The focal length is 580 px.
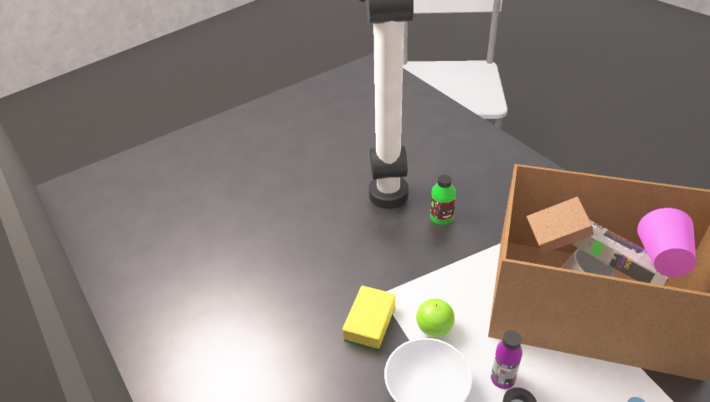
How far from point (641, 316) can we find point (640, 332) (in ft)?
0.148

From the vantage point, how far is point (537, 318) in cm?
104.4

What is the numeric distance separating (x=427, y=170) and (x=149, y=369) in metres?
0.798

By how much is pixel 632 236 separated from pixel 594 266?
5.84 inches

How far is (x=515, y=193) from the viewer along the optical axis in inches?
47.04

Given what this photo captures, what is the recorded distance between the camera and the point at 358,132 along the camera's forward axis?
5.333 feet

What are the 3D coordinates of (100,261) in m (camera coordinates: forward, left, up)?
(1.311, 0.572, -0.136)

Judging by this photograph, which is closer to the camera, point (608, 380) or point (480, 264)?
point (608, 380)

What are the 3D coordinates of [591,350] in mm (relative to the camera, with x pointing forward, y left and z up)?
(1061, -429, -271)

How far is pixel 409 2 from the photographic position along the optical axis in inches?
40.54

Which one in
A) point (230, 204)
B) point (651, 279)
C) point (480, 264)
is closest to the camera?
point (651, 279)

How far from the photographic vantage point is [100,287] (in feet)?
4.118

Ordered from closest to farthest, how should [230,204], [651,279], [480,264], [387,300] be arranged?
[651,279] < [387,300] < [480,264] < [230,204]

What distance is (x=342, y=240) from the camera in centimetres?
132.4

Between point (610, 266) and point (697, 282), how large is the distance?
0.206 m

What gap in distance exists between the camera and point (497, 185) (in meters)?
1.438

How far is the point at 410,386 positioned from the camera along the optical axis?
1046 mm

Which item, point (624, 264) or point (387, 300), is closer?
point (624, 264)

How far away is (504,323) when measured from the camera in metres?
1.079

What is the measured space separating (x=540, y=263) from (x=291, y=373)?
56.8 cm

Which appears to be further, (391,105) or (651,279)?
(391,105)

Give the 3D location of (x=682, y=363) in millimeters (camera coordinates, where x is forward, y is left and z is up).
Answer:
(1018, -571, -284)

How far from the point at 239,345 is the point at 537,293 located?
56.6 centimetres
